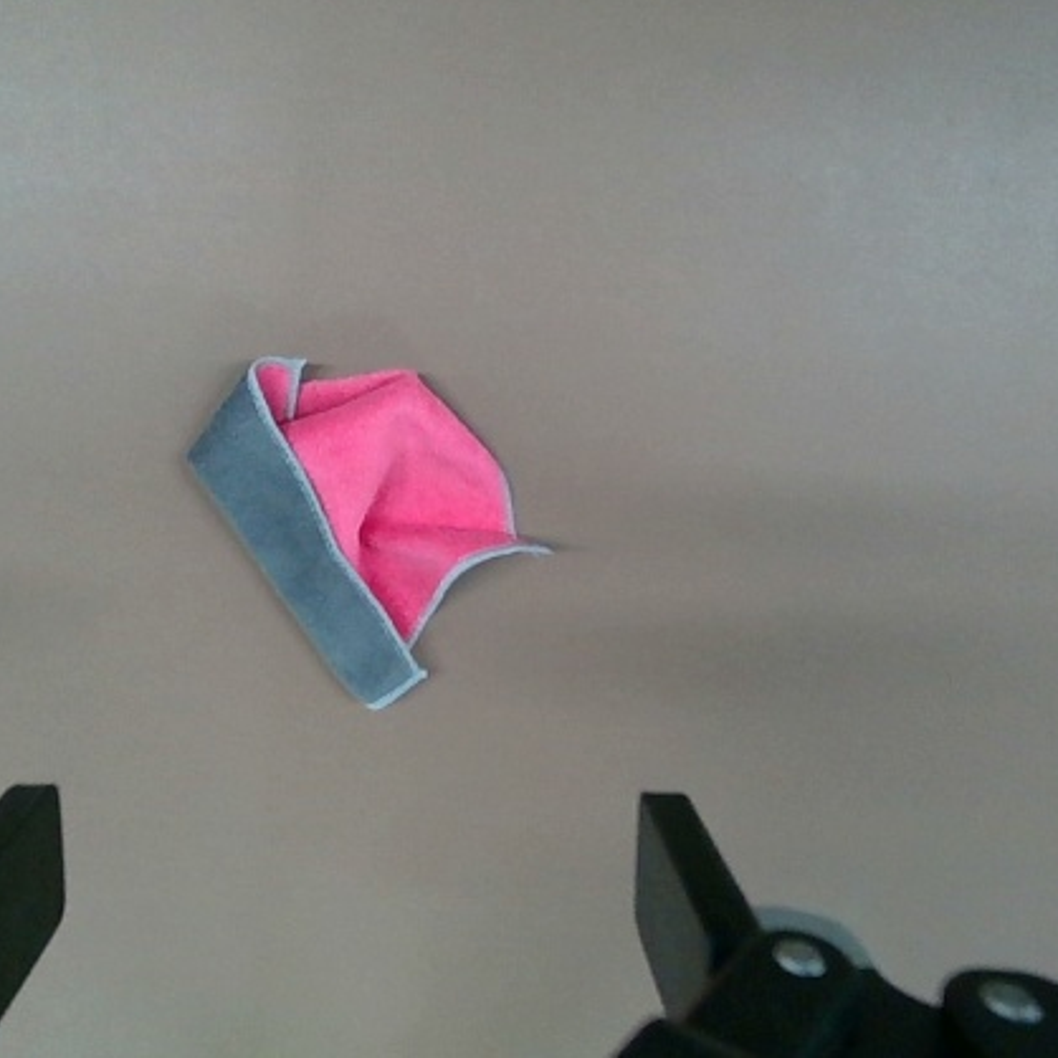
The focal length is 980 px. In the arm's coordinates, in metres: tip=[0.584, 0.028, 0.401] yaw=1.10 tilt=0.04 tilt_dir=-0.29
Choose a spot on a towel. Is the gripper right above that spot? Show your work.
Towel: pixel (363, 499)
Spot straight below the gripper: (393, 455)
Offset right in the picture ~ -0.017 m
Offset up in the picture ~ -0.023 m
Picture right, in the arm's axes = (cos(yaw), sin(yaw)) = (cos(1.10), sin(1.10)) = (0.454, 0.891)
Picture up, in the arm's axes = (-sin(yaw), cos(yaw)) = (-0.891, 0.454)
Move = offset right * picture right + offset up * picture up = -0.017 * (0.454, 0.891) + (-0.023) * (-0.891, 0.454) = (0.013, -0.026) m
Target = tip + move = (0.584, 0.028) + (0.013, -0.026) = (0.597, 0.002) m
Length of the move = sqrt(0.013**2 + (-0.026)**2) = 0.029 m
Lined up (within 0.02 m)? 0.029 >= 0.02, so no
